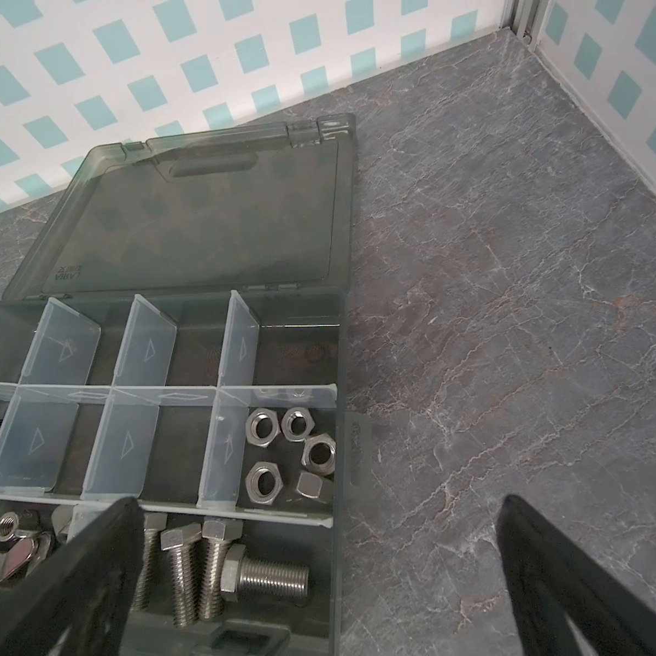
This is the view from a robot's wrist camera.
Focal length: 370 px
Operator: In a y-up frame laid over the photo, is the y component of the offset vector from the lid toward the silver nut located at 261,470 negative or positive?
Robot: Negative
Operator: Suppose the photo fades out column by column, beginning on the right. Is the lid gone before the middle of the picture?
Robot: No
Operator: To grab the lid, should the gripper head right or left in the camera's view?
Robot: Left
